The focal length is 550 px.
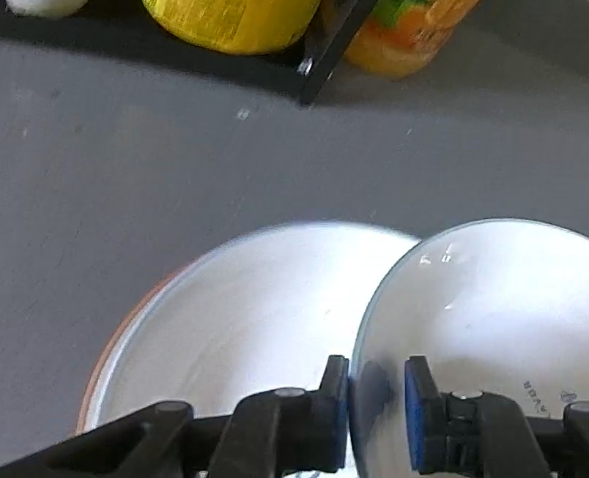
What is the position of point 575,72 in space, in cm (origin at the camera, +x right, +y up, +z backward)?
(26.8, 16.5, -46.1)

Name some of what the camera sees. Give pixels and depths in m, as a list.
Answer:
- stacked round plate (255, 315): 0.227 m

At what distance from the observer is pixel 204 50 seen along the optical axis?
26.8cm

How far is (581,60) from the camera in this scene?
0.476 metres

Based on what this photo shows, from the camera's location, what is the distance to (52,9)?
251 mm

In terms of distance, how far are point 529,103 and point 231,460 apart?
16.05 inches

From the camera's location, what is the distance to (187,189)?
10.28 inches

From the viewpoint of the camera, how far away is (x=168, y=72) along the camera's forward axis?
285 mm

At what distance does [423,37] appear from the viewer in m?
0.306

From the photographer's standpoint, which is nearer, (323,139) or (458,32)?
(323,139)

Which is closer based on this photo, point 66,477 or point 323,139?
point 66,477

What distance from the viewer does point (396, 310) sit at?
0.163 m

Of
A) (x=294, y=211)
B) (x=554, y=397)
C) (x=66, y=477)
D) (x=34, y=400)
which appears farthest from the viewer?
(x=294, y=211)

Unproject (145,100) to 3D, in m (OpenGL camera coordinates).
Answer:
(-0.080, 0.071, -0.273)

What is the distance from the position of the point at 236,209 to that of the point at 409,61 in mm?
153

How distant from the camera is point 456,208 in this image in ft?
1.054

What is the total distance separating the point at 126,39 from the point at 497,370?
23.5 cm

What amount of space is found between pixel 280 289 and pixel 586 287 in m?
0.125
